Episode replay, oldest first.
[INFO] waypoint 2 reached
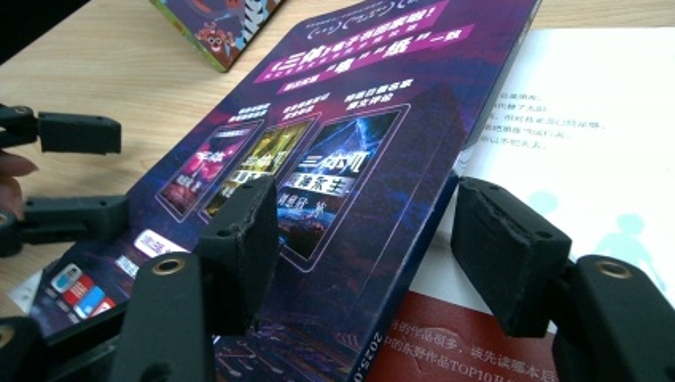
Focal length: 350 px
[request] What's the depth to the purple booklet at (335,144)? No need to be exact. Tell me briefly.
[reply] 136 millimeters from the camera.
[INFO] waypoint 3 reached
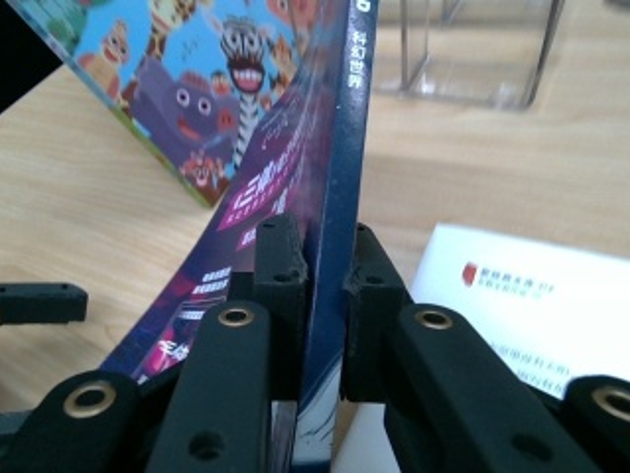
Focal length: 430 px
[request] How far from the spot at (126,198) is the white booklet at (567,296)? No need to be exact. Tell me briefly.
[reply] 270 millimeters or so.
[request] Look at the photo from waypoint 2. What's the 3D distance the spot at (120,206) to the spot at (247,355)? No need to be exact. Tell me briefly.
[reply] Best guess: 125 millimeters.
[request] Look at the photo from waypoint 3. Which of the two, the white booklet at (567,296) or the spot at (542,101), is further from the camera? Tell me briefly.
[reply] I think the spot at (542,101).
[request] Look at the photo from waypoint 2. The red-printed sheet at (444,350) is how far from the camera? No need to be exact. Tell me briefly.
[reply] The depth is 90 millimeters.
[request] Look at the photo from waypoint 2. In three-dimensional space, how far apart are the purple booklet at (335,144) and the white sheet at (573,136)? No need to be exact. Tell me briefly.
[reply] About 85 millimeters, straight-line.
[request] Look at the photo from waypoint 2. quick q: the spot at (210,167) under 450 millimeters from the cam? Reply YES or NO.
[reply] YES.
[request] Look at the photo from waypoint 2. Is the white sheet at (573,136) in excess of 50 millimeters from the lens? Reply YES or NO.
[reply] YES.
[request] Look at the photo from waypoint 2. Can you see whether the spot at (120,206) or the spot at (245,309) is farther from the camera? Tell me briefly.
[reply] The spot at (120,206) lies farther out.
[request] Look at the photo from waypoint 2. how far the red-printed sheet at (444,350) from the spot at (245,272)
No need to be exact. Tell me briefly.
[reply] Best guess: 56 millimeters.
